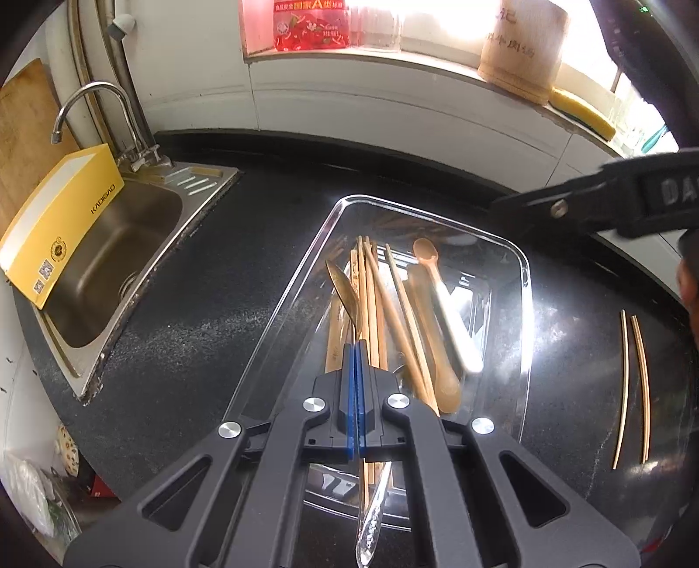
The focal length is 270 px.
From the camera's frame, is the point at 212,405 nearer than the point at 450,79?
Yes

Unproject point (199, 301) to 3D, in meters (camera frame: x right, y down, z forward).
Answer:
(-0.160, 0.019, 0.253)

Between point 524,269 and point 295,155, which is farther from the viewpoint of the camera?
point 295,155

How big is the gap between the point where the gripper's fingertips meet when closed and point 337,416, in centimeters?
5.3

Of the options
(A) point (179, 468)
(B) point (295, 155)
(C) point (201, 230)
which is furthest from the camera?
(B) point (295, 155)

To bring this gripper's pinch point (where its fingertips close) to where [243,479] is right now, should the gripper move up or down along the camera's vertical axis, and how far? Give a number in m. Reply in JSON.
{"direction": "down", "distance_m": 0.021}

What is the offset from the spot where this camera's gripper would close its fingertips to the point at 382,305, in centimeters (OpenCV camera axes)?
(3.0, -1.5, 11.8)

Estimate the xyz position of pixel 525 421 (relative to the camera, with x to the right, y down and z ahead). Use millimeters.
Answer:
(168, 132, 192)

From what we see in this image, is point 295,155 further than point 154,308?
Yes

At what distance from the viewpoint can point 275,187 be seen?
0.352 m

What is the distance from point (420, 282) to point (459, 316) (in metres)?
0.051

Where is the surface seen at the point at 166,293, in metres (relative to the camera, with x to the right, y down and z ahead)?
(-0.210, 0.011, 0.255)

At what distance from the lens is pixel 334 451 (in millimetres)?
66

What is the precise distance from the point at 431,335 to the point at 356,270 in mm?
96

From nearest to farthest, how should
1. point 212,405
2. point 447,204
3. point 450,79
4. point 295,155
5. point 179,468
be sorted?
1. point 179,468
2. point 212,405
3. point 450,79
4. point 447,204
5. point 295,155

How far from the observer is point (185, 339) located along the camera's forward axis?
9.02 inches

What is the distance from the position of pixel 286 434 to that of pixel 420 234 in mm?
248

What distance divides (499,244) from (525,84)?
7.59 inches

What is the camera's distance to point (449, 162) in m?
0.323

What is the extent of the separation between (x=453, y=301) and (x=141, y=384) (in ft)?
1.098

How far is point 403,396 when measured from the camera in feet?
0.268

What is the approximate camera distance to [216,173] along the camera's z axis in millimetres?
366

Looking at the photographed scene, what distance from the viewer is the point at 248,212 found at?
0.325 meters

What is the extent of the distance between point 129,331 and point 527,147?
529 mm

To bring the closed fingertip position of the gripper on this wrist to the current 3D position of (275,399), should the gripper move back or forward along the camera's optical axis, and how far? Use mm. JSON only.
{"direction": "forward", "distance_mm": 68}

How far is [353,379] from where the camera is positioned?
0.323 feet

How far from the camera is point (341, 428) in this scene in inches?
2.88
